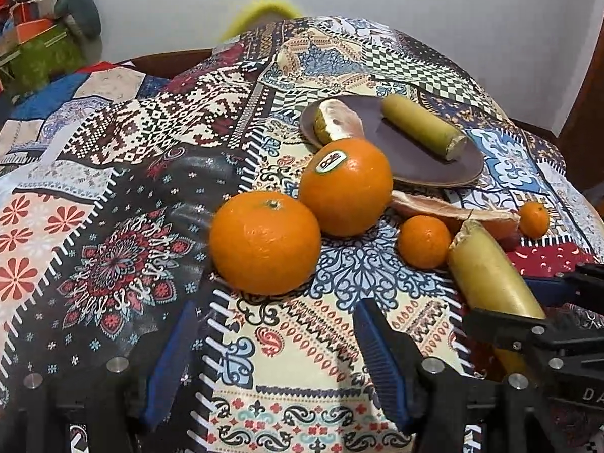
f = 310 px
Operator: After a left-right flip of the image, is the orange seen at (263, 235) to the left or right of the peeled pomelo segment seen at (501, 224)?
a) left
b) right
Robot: b
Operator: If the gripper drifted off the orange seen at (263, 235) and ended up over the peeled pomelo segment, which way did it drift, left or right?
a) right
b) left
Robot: a
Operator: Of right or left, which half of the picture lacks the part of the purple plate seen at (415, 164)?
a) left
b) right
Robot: a
